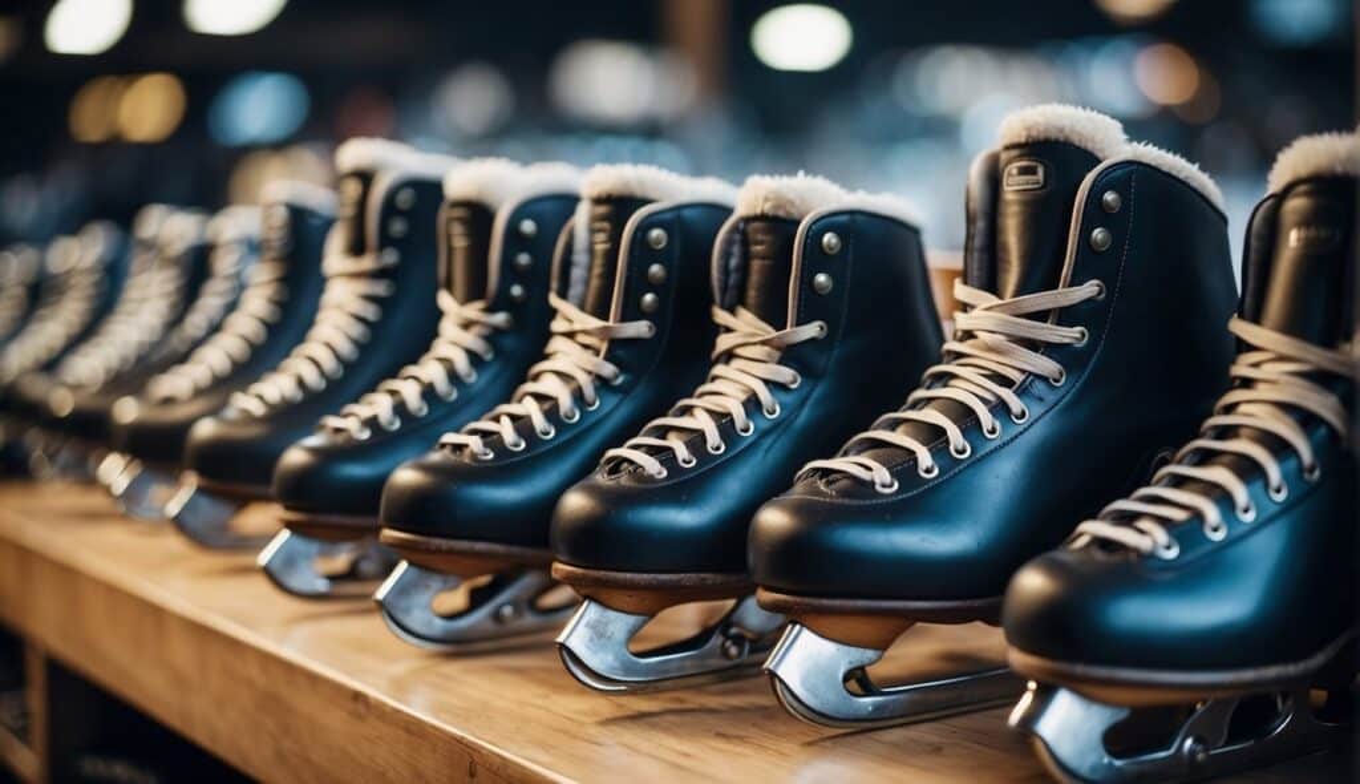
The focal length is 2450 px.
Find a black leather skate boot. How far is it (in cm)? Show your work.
Position in the image: (1007, 411)
Edge pixels: (800, 716), (1176, 161)
Span in pixels = sqrt((1176 - 800)^2 + (716 - 161)^2) = 670 px
True span: about 29.6 cm
Distance from the camera = focal length * true span / span in pixels = 2450 * 29.6 / 670 = 108.2 cm
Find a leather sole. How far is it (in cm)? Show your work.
Position in the image: (873, 615)
Edge pixels: (756, 599), (999, 615)
Span in pixels = sqrt((999 - 756)^2 + (615 - 599)^2) = 244 px
True span: about 10.4 cm
Distance from the camera = focal length * true span / span in pixels = 2450 * 10.4 / 244 = 104.4 cm
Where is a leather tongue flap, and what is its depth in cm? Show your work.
Position in the image: (1035, 213)
Edge pixels: (1018, 295), (1052, 142)
Span in pixels = sqrt((1052 - 1018)^2 + (295 - 142)^2) = 157 px
True span: about 7.0 cm
Distance from the camera = focal length * true span / span in pixels = 2450 * 7.0 / 157 = 109.2 cm
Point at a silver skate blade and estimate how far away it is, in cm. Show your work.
Position in the image: (890, 706)
Edge pixels: (765, 667), (1010, 700)
Span in pixels = sqrt((1010 - 765)^2 + (700 - 667)^2) = 247 px
True span: about 10.8 cm
Distance from the camera = focal length * true span / span in pixels = 2450 * 10.8 / 247 = 107.1 cm
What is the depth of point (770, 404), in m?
1.16
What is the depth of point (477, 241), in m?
1.40
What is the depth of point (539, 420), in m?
1.23
